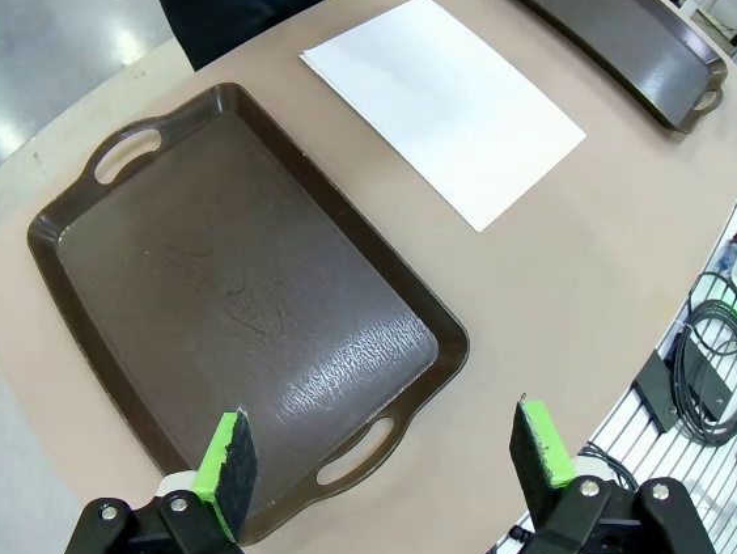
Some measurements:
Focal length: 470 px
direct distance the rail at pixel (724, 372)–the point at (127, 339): 85 centimeters.
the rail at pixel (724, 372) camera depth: 61 centimeters.
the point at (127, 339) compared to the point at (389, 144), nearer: The point at (127, 339).
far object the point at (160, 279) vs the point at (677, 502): The point at (160, 279).
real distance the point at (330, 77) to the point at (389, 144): 11 centimeters.
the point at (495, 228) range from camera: 48 centimeters.
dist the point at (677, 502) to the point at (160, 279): 44 centimeters.
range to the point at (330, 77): 52 centimeters.
